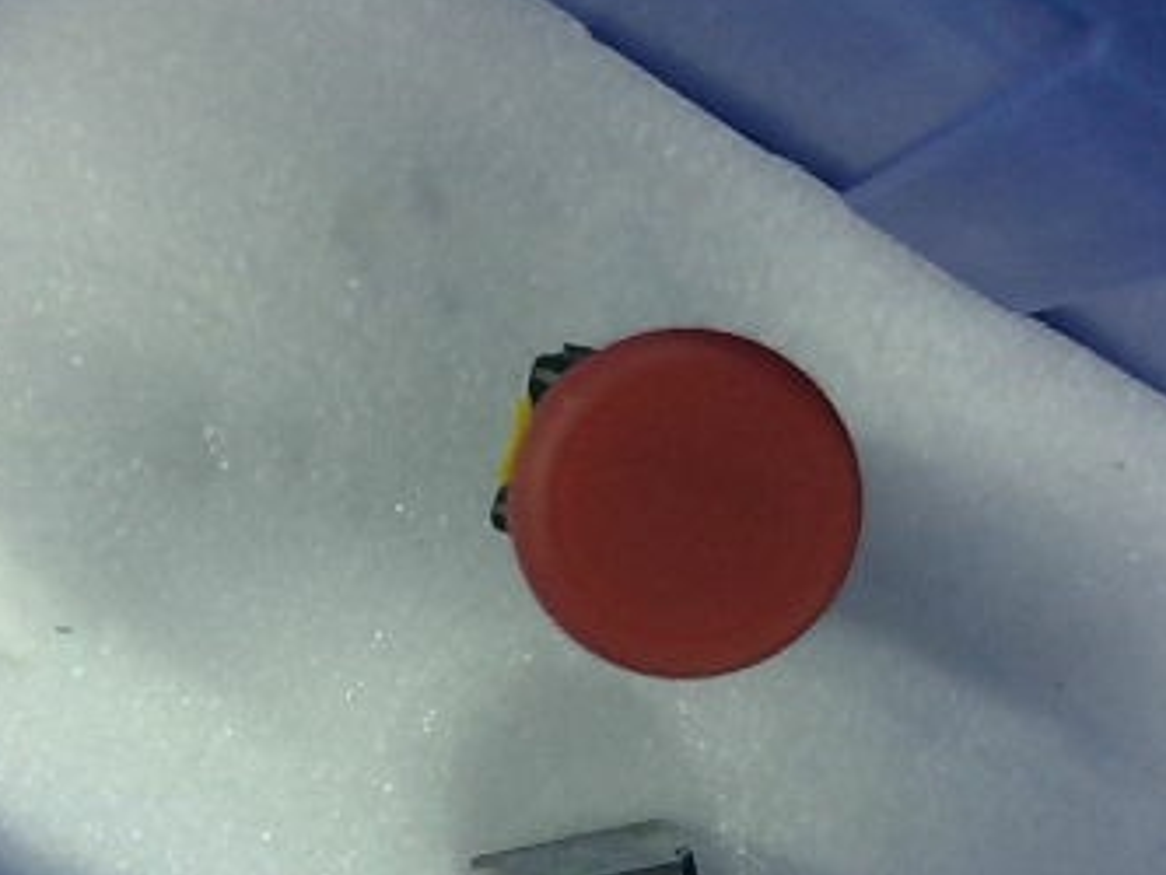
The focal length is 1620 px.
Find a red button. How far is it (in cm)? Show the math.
Pixel: (684, 481)
Edges: (561, 379), (807, 624)
Size in the image = √((807 − 561)² + (624 − 379)²) = 347 px
True size ≈ 3.7 cm
Depth = focal length × true size / size in the image = 1620 × 3.7 / 347 = 17.3 cm
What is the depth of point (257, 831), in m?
0.260
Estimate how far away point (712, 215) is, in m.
0.244
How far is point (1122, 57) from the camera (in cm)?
14.0
